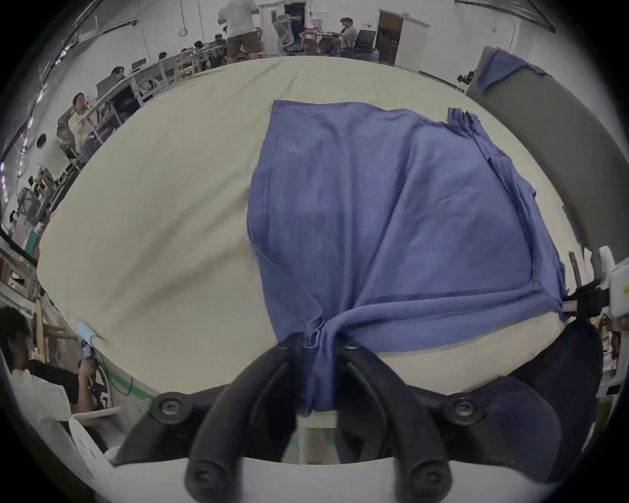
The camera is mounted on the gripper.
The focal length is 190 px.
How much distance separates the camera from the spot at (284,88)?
362 millimeters
